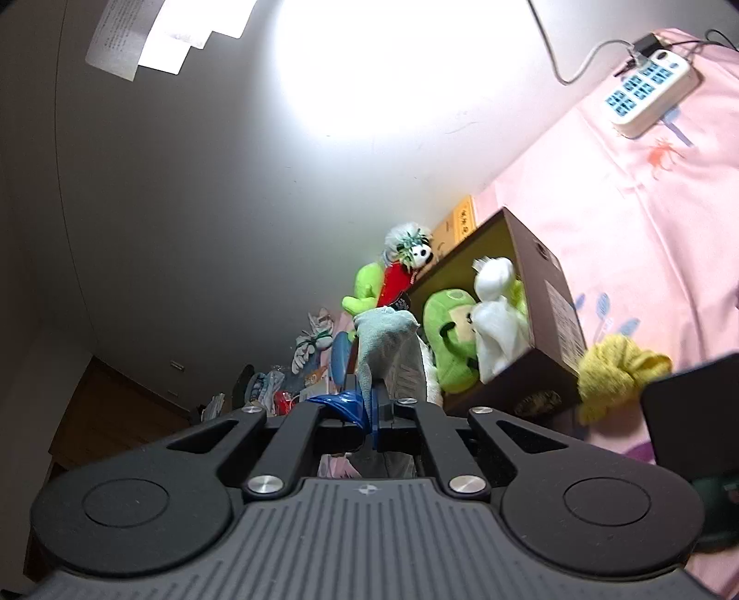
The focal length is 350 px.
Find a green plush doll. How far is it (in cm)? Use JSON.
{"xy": [447, 323], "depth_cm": 39.2}
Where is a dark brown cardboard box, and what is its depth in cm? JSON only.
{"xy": [537, 386], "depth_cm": 25.3}
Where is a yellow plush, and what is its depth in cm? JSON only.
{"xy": [617, 369], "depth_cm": 21.1}
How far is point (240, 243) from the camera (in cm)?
90.6
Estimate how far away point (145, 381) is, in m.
2.033
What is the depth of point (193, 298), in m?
1.146
